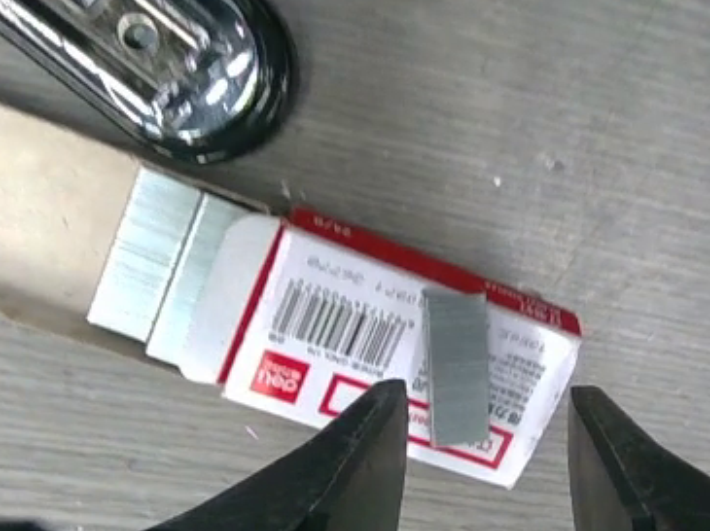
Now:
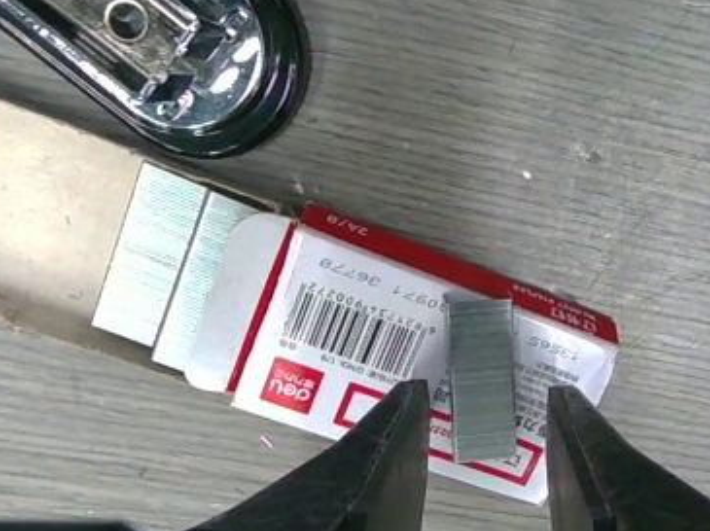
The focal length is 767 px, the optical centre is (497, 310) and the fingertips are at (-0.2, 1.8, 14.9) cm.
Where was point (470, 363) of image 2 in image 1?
[446, 354]
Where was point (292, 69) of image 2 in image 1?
[283, 82]
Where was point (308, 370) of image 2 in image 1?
[295, 362]
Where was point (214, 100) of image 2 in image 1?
[210, 110]
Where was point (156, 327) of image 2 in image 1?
[150, 323]
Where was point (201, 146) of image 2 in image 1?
[193, 153]
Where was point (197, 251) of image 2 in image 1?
[190, 251]
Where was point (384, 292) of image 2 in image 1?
[367, 289]
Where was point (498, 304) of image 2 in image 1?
[473, 299]
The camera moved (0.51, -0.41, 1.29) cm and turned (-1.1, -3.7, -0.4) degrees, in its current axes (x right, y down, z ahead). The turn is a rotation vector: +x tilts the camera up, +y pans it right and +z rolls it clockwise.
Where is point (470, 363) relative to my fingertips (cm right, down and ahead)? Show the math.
Match in image 1: (446, 354)
Lens distortion: small
Without the rotation = (446, 354) rotated by (1.1, 3.7, 0.4) degrees = (495, 339)
Shift in x = 495 - 470 = 25 px
Pixels from centre = 495 - 497 = -2 px
Depth = (focal length × move right - pixels from centre × move ahead) / shift = (767 × 0.51 - (-2) × 1.29) / 25 = (391.17 - (-2.58)) / 25 = 393.75 / 25 = 15.8 cm
Right of the camera = (x - centre x) × depth / focal length = (470 - 497) × 15.8 / 767 = -0.6 cm
Down from the camera = (y - centre y) × depth / focal length = (363 - 310) × 15.8 / 767 = 1.1 cm
From the fingertips = (right, down, depth) - fingertips = (-0.6, 1.1, 15.8) - (-0.2, 1.8, 14.9) = (-0.4, -0.7, 0.9) cm
Would closing now pinch that exact spot? maybe
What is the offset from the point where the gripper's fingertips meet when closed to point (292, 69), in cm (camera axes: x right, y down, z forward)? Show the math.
Match in image 1: (283, 82)
Lens distortion: small
Without the rotation = (283, 82) rotated by (1.1, 3.7, 0.4) degrees = (336, 68)
Shift in x = 336 - 292 = 44 px
Pixels from centre = 336 - 497 = -161 px
Depth = (focal length × move right - pixels from centre × move ahead) / shift = (767 × 0.51 - (-161) × 1.29) / 44 = (391.17 - (-207.69)) / 44 = 598.86 / 44 = 13.6 cm
Right of the camera = (x - centre x) × depth / focal length = (292 - 497) × 13.6 / 767 = -3.6 cm
Down from the camera = (y - centre y) × depth / focal length = (69 - 310) × 13.6 / 767 = -4.3 cm
From the fingertips = (right, down, depth) - fingertips = (-3.6, -4.3, 13.6) - (-0.2, 1.8, 14.9) = (-3.4, -6.1, -1.3) cm
Would closing now pinch that exact spot? no
